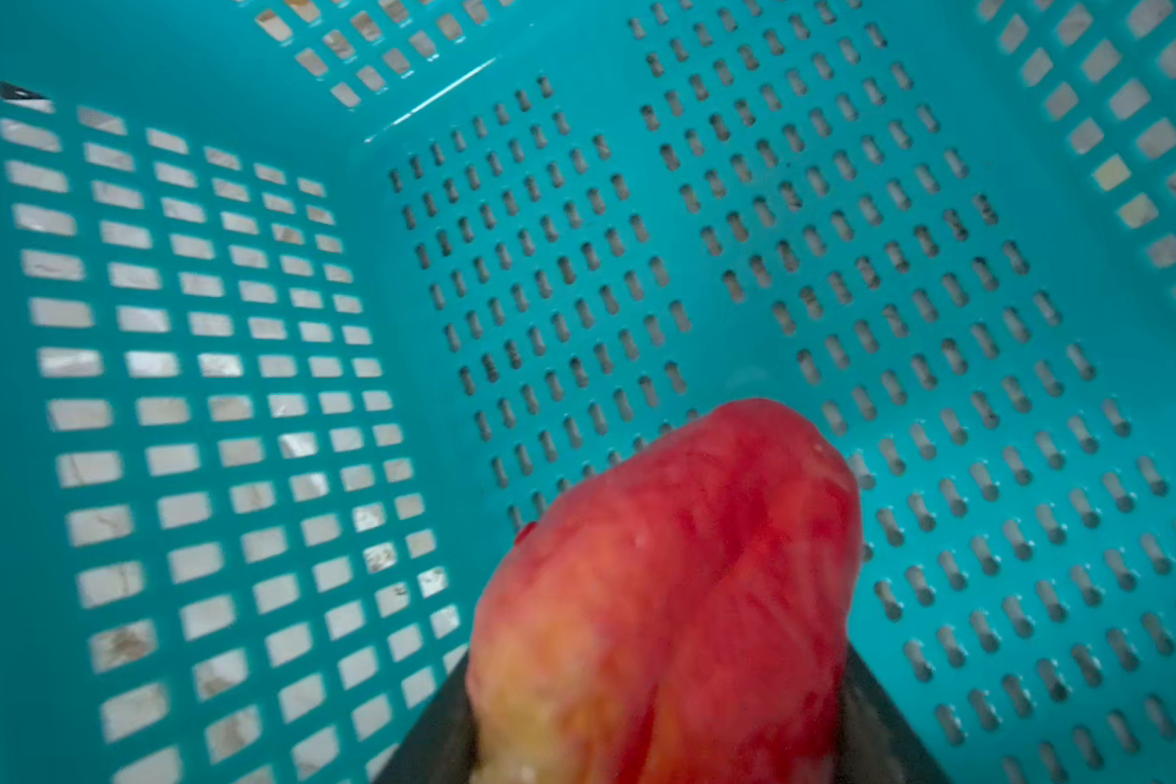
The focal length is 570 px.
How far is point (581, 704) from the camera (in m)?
0.064
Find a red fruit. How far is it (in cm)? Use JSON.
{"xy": [657, 652], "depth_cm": 6.8}
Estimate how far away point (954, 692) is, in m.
0.144
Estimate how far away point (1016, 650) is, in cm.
14.3
